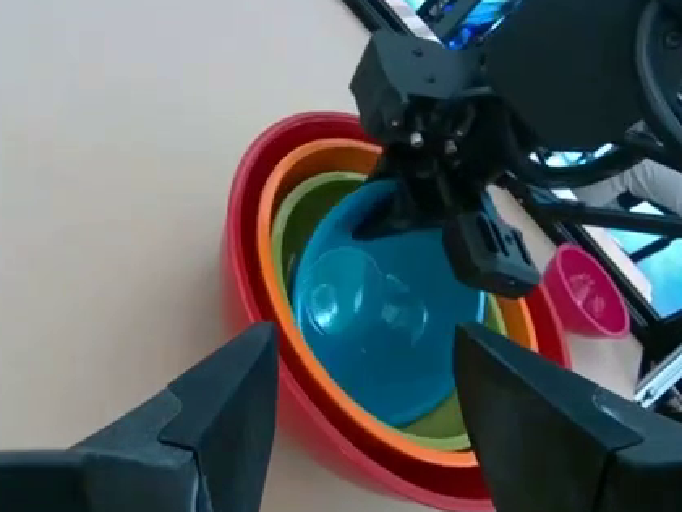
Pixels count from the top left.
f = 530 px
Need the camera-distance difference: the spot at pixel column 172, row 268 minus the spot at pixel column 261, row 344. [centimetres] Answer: 26.8 cm more distance.
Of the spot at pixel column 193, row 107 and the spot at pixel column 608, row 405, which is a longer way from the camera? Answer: That's the spot at pixel column 193, row 107.
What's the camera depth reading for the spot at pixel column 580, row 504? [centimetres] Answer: 6.5 cm or so.
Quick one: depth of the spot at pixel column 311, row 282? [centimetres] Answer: 32.1 cm, roughly.
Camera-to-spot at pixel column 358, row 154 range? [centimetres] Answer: The camera is 36.5 cm from the spot at pixel column 358, row 154.
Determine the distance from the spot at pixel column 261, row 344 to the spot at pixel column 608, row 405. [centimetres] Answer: Approximately 5.4 cm.
